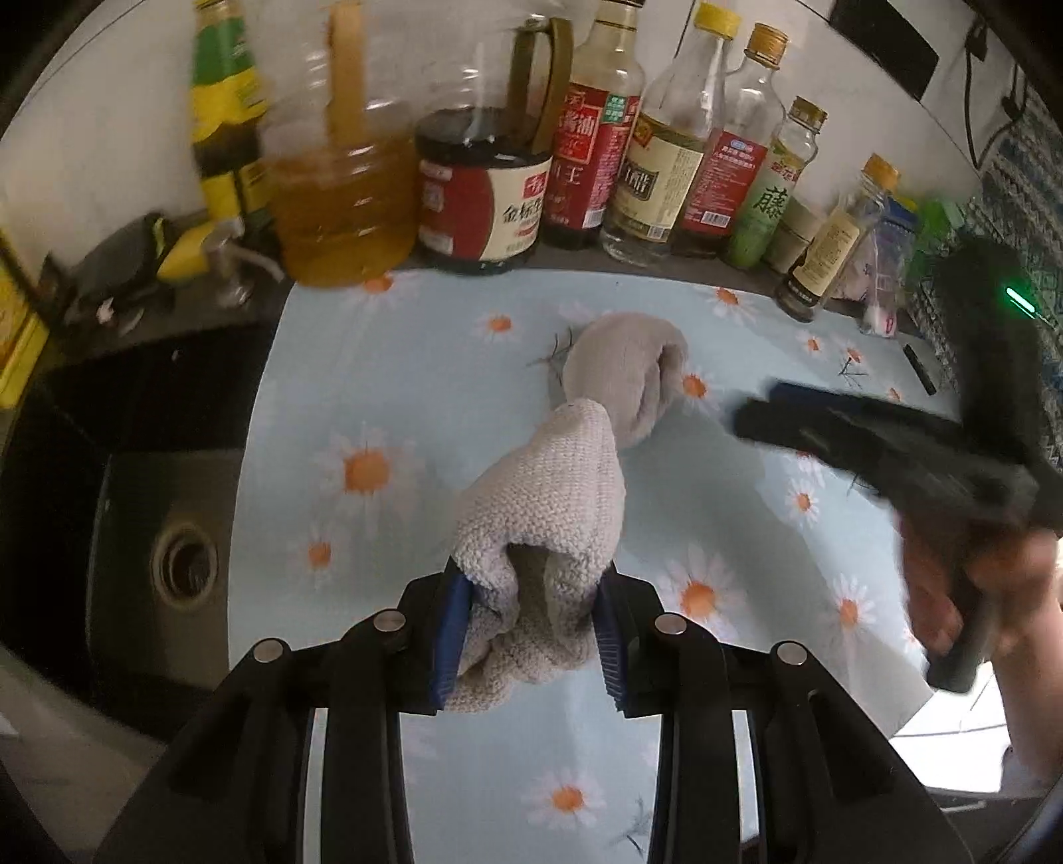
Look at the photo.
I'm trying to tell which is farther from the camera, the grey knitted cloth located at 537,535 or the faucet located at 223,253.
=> the faucet
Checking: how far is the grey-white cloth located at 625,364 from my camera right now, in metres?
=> 0.212 metres
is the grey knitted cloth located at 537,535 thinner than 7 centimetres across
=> yes
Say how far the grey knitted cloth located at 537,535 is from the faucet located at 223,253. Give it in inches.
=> 12.3 inches
